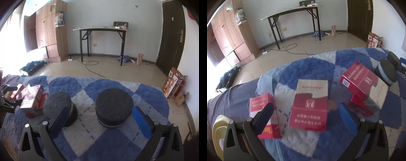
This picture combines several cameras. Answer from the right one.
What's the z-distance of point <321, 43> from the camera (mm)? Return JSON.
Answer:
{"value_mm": 1226}
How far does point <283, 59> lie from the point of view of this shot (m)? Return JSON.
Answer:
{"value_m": 1.043}
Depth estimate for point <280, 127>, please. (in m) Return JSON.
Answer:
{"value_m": 0.108}
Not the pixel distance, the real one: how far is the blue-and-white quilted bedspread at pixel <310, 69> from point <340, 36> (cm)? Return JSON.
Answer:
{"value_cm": 183.2}
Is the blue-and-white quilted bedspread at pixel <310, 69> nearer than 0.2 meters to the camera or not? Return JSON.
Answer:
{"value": true}
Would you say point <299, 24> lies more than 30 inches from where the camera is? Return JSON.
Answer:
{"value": true}
